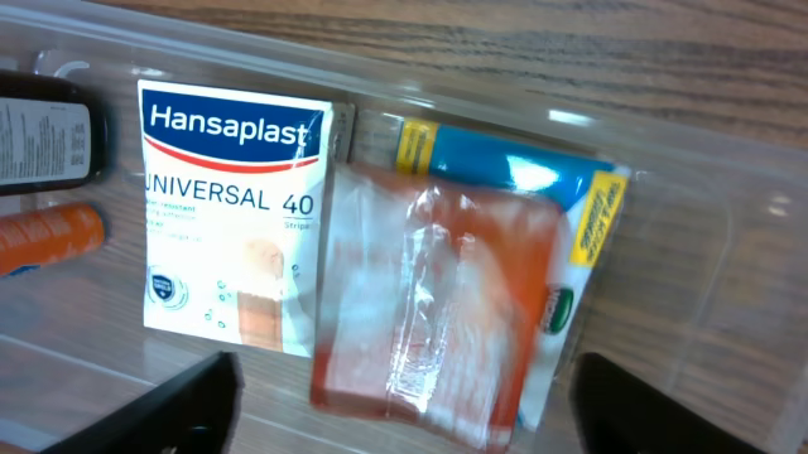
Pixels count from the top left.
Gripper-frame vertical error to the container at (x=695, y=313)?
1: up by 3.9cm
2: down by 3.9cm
2: down by 3.9cm

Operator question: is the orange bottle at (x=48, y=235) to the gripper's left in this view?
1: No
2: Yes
2: Yes

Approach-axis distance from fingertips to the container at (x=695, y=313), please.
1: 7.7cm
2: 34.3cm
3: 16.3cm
1: 7.7cm

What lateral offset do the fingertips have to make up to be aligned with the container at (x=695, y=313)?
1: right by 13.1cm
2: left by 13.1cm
1: right by 13.1cm

